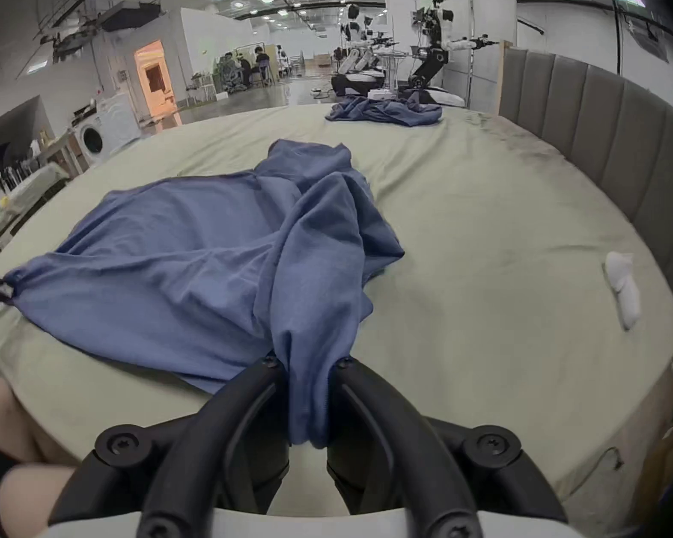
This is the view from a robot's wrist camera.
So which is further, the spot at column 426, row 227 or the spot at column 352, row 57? spot at column 352, row 57
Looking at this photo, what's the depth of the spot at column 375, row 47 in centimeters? 274
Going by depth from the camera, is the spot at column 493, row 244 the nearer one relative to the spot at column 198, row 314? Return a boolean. False
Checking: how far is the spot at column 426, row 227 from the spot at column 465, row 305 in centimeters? 11
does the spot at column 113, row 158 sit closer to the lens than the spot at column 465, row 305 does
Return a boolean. False
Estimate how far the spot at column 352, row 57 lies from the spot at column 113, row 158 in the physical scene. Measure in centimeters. 380
